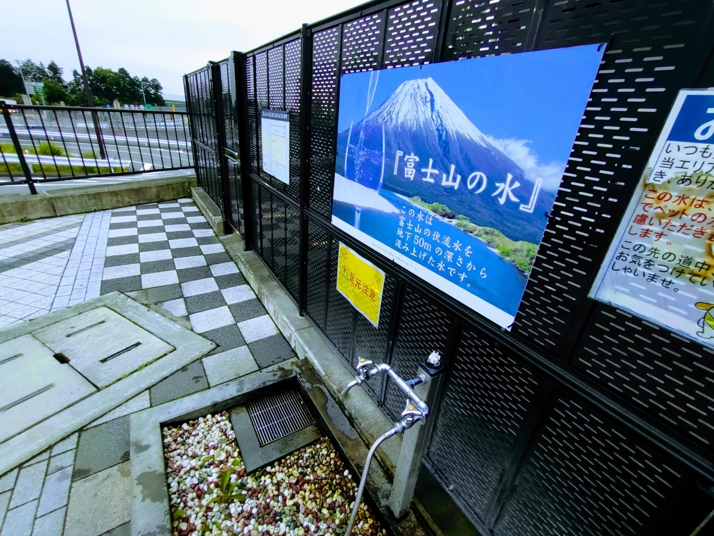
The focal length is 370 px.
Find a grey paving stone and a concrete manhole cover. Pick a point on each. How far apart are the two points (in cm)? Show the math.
Grey paving stone: at (102, 447), depth: about 119.8 cm
Concrete manhole cover: at (102, 344), depth: about 158.2 cm
Gap in the image plane: about 36.3 cm
Depth gap = 158.2 - 119.8 = 38.4 cm
Straight-line distance = sqrt(gap in the image plane^2 + depth gap^2) = sqrt(36.3^2 + 38.4^2) = 52.8 cm
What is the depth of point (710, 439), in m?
0.597
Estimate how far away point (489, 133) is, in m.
0.766
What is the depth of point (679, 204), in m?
0.578
